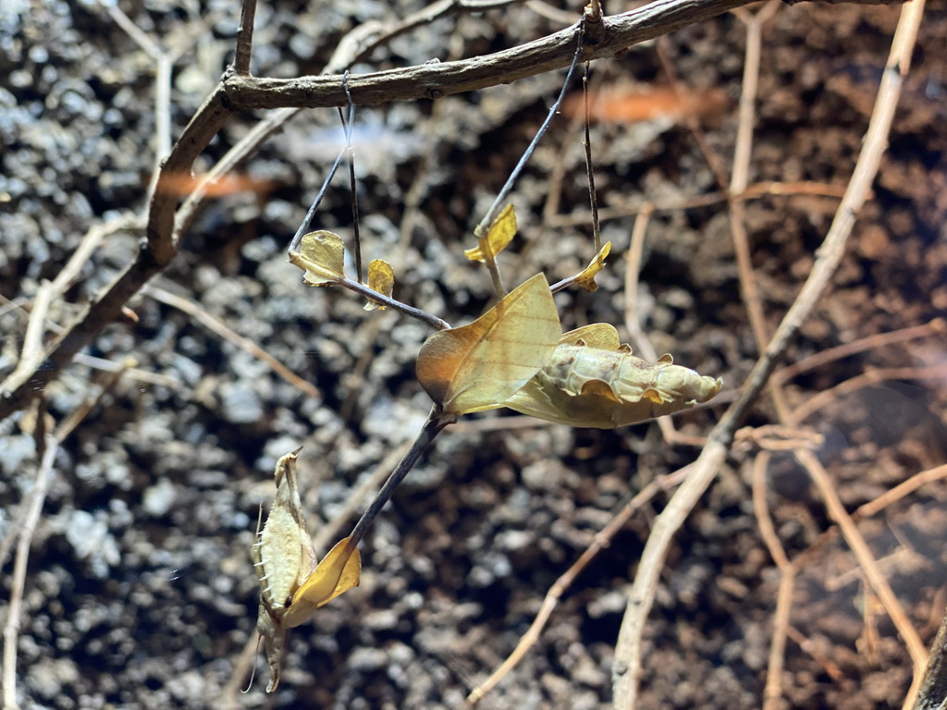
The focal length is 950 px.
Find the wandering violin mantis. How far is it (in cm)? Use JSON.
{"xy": [456, 390], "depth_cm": 15.4}
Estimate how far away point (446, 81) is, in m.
0.15
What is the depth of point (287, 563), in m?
0.16
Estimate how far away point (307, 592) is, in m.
0.16
